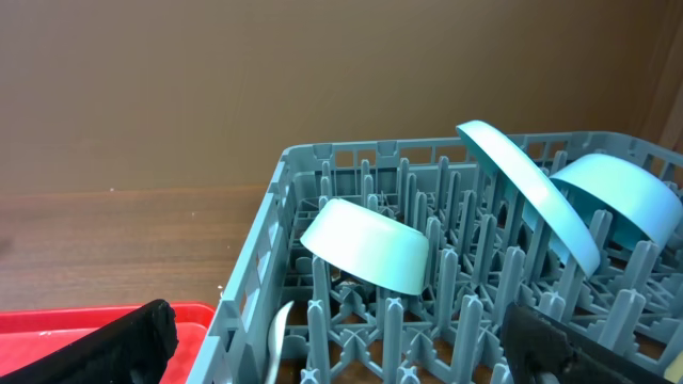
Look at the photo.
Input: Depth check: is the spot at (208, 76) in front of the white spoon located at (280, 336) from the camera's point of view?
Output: no
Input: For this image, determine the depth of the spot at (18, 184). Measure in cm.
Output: 63.1 centimetres
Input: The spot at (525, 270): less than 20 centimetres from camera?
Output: no
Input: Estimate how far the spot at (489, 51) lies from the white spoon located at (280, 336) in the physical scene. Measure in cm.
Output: 50.9 centimetres
